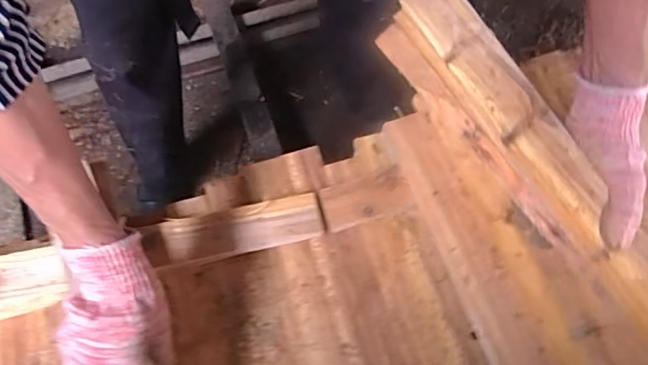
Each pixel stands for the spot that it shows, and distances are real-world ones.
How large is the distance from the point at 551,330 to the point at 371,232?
0.751 ft

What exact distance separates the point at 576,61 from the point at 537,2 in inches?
26.37

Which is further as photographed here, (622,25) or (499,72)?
(499,72)

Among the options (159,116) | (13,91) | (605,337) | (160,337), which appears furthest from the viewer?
(159,116)

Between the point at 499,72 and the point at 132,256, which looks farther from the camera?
the point at 499,72

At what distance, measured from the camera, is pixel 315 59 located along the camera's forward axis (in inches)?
44.57

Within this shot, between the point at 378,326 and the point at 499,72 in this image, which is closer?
the point at 499,72

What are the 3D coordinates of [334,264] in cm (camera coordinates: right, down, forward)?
(1.2, 10.0, 63.6)

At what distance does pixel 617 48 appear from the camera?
0.42m

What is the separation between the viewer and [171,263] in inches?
23.16

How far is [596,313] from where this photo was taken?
0.55m

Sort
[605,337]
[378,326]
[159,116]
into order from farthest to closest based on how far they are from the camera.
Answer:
[159,116] > [378,326] > [605,337]

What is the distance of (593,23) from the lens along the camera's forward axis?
1.394 ft

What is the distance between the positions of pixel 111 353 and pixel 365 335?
28.8 centimetres

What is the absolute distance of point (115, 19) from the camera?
1.877ft

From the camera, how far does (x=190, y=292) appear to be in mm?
613

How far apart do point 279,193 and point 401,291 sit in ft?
0.63

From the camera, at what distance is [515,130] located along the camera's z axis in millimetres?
488

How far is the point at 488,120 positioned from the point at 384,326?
26.9 cm

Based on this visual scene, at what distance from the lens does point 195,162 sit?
1045mm

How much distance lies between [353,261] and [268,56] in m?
0.64

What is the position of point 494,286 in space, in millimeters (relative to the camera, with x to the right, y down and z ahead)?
(188, 115, 575)

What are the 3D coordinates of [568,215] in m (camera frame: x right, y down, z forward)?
(0.218, 0.030, 0.464)
